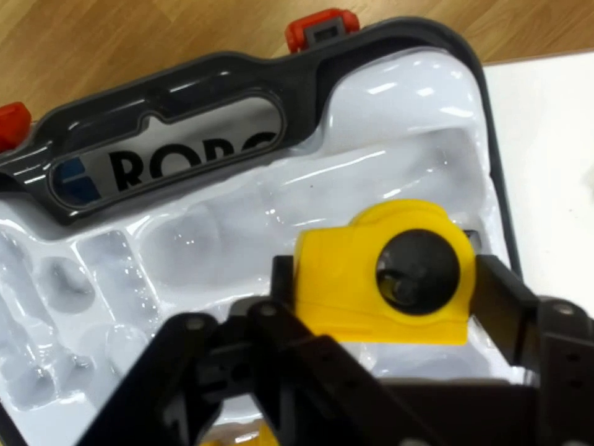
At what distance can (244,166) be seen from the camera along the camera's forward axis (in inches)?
8.34

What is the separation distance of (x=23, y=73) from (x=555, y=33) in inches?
15.39

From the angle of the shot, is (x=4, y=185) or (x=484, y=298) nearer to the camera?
(x=484, y=298)

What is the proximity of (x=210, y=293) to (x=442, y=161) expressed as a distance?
128mm

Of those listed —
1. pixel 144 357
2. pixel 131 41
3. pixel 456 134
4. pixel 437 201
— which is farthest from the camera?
pixel 131 41

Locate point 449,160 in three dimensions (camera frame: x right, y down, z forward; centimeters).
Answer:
(7.1, -2.9, 21.0)

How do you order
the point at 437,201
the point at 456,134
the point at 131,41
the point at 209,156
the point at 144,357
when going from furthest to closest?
the point at 131,41, the point at 209,156, the point at 437,201, the point at 456,134, the point at 144,357

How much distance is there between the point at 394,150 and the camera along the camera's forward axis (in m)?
0.213

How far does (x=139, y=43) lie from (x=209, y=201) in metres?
0.171

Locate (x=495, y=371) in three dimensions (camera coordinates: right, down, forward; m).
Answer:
(0.102, 0.076, 0.230)

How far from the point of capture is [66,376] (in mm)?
244

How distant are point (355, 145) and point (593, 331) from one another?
4.50 inches

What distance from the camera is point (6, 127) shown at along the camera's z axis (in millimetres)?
221

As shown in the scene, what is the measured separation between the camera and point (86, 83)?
0.337 m

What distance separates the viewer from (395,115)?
0.192m

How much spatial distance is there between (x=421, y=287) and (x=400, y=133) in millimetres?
71

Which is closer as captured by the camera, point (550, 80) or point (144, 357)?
point (144, 357)

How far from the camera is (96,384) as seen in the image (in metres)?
0.247

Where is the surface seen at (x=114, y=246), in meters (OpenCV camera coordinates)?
(-0.087, 0.011, 0.217)

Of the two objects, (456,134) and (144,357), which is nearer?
(144,357)

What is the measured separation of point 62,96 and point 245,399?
0.842 feet

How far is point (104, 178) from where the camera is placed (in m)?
0.246

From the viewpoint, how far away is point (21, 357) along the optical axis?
0.240 m
